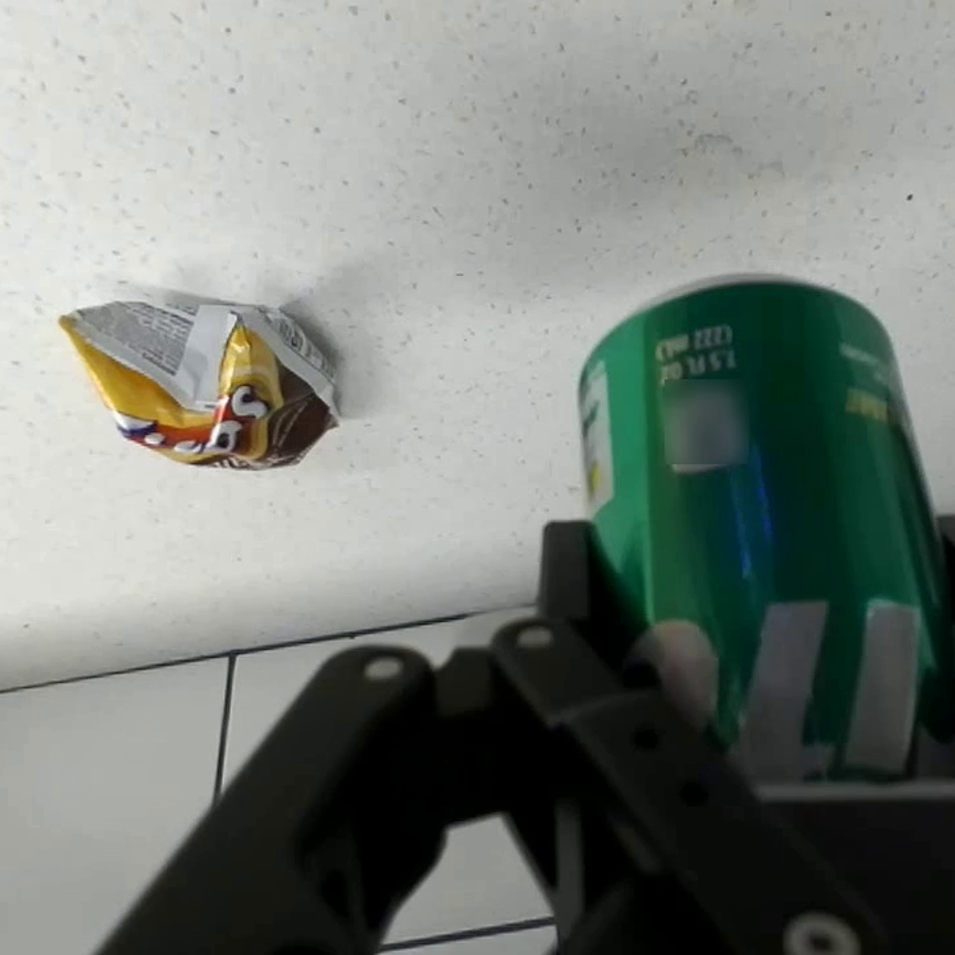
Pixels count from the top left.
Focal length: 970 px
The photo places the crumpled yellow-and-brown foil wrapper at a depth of 398 millimetres.
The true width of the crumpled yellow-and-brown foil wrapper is 106 millimetres.
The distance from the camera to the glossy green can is 139 millimetres.
